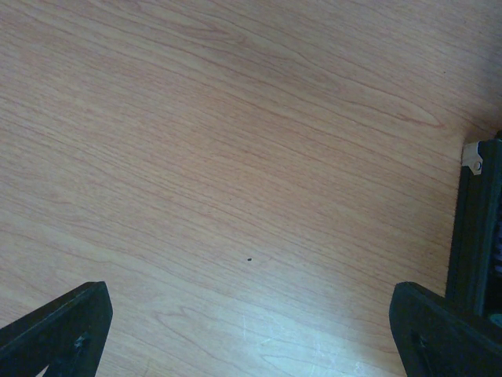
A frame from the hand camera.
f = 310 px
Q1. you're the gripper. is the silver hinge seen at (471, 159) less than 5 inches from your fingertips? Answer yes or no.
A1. no

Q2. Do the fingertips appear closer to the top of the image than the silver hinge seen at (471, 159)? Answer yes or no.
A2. no

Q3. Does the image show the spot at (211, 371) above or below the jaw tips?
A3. below

